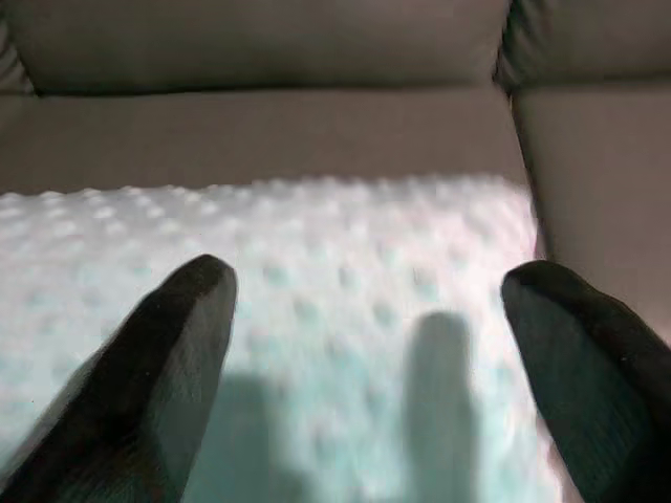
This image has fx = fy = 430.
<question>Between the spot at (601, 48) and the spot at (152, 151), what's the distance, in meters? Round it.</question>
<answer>0.42 m</answer>
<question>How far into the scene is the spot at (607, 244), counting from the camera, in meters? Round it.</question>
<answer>0.31 m</answer>
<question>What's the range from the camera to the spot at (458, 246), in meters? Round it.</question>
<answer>0.16 m</answer>
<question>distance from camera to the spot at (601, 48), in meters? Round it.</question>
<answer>0.40 m</answer>
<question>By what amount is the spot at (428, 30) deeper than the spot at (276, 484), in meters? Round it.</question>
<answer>0.29 m</answer>
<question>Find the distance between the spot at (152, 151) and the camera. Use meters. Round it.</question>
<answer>0.40 m</answer>
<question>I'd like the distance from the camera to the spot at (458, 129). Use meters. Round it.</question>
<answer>0.39 m</answer>
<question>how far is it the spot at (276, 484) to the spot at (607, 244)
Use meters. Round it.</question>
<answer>0.29 m</answer>
